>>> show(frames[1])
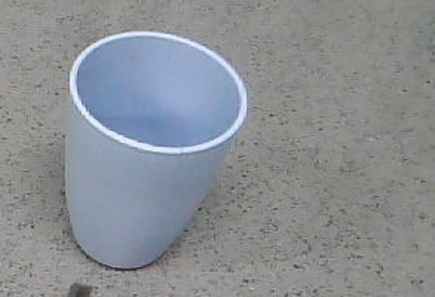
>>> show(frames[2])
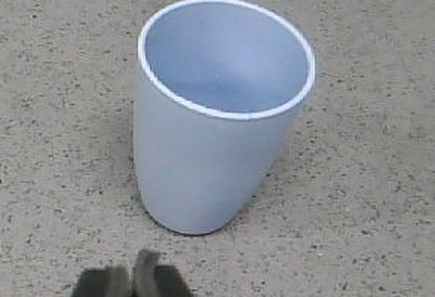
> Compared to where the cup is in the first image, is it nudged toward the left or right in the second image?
Right
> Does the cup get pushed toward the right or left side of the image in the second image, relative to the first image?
Right
